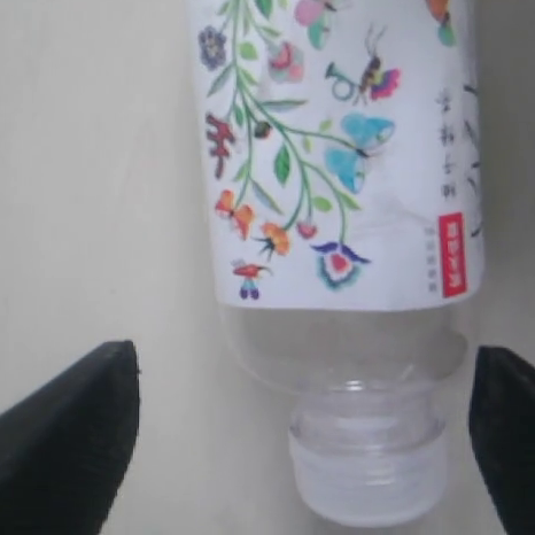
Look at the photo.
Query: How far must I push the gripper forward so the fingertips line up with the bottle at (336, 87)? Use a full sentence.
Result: Along the tool axis, the bottle at (336, 87) sits beyond the tool tip by 0.4 inches.
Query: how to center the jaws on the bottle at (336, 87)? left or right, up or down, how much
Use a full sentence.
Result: To aim the arm at the bottle at (336, 87), jog it 0.2 inches to the right and 2.4 inches up.
